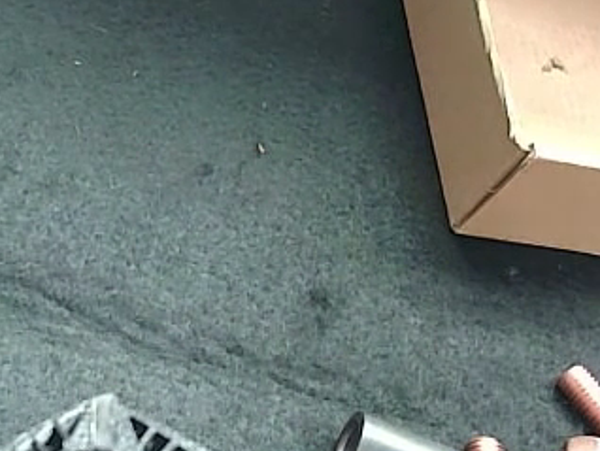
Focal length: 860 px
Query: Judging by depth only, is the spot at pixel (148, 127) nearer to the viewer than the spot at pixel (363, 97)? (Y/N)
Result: Y.
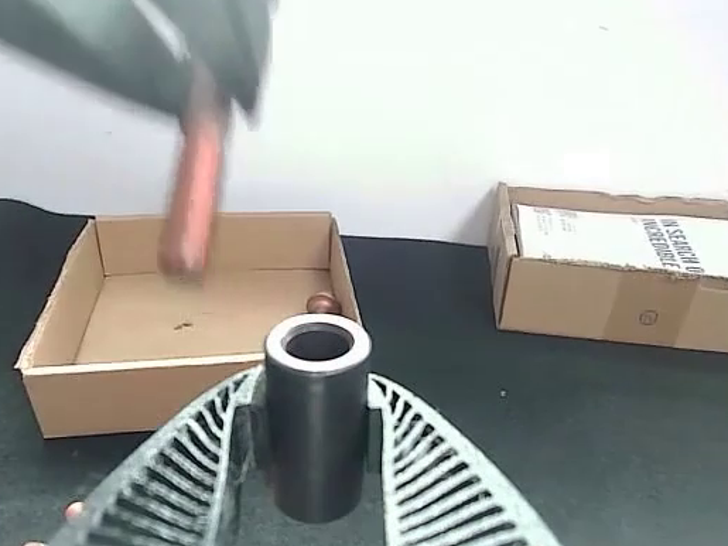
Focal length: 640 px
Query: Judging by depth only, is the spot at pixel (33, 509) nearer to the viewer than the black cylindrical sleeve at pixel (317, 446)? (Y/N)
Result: N.
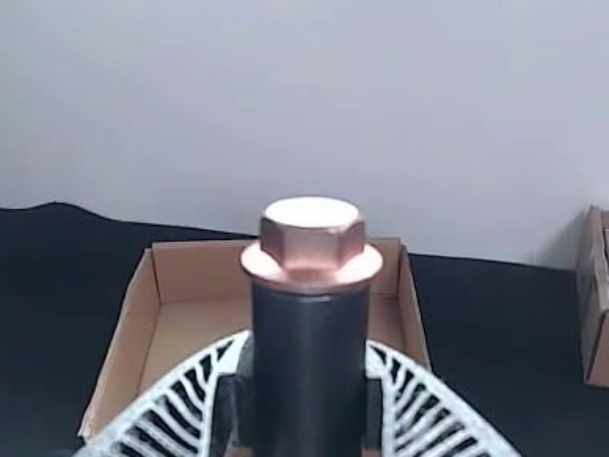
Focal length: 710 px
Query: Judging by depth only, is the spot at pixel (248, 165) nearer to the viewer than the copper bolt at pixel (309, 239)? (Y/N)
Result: N.
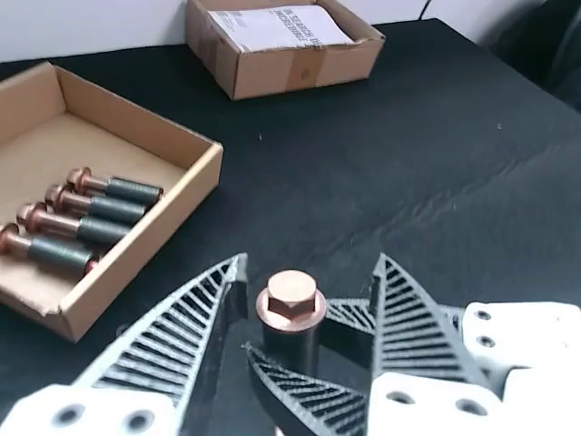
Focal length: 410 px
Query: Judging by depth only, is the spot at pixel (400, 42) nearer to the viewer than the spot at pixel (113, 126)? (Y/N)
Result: N.
